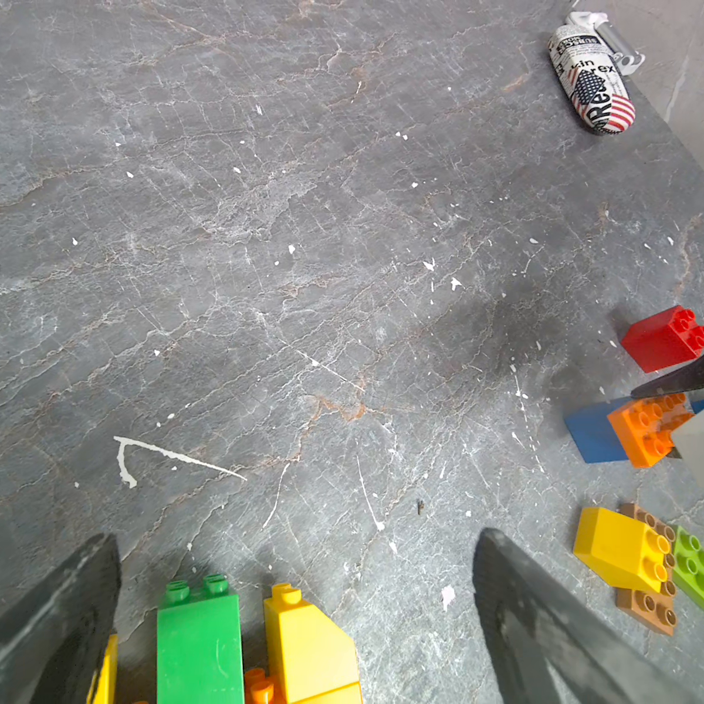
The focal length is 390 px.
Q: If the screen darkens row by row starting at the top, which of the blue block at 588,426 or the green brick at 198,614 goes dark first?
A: The blue block
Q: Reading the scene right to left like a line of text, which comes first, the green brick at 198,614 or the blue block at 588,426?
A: The blue block
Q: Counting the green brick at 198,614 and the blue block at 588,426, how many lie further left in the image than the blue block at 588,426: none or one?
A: One
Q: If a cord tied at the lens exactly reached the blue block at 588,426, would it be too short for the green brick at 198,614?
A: No
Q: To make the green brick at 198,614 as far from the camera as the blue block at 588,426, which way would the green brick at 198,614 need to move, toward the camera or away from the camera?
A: Away from the camera
